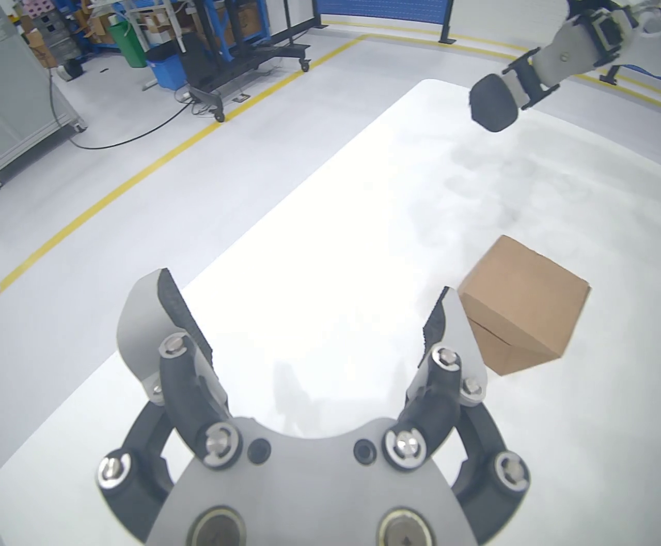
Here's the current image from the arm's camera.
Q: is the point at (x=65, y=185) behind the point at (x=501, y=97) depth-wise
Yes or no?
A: yes
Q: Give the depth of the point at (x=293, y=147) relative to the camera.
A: 5.0 feet
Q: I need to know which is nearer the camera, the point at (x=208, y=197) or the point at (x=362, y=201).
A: the point at (x=362, y=201)
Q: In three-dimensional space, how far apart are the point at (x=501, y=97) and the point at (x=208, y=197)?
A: 4.5 feet
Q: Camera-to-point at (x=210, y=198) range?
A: 4.4 feet
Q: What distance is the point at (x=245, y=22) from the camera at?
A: 7.1 feet
